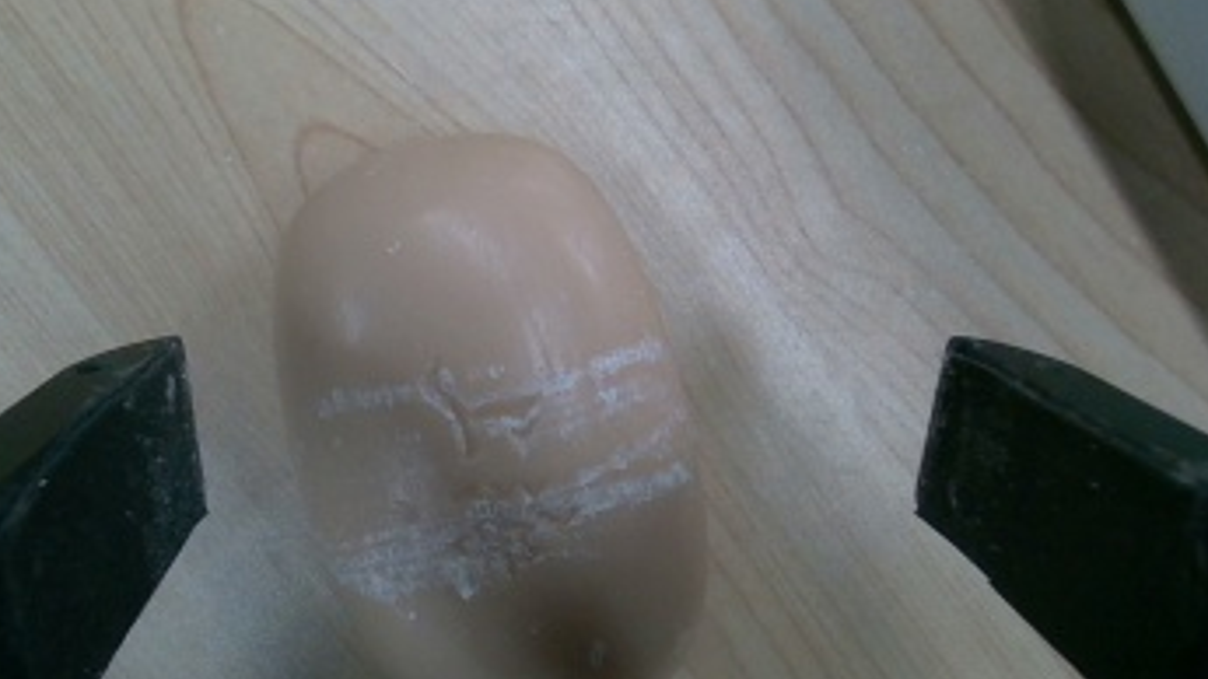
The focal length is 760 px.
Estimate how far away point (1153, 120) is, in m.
0.127
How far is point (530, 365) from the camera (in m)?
0.101
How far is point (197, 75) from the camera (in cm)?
12.5
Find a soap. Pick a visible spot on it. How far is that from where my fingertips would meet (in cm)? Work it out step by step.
Where the fingertips would meet: pixel (577, 386), depth ≈ 11.2 cm
Soap: pixel (484, 404), depth ≈ 10.1 cm
Ahead = object depth - fingertip depth = 10.1 - 11.2 = -1.1 cm
Right of the fingertips ≈ -1.3 cm
Down from the fingertips ≈ 0.2 cm
Distance = sqrt(ahead^2 + right^2 + down^2) = sqrt((-1.1)^2 + (-1.3)^2 + 0.2^2) = 1.7 cm
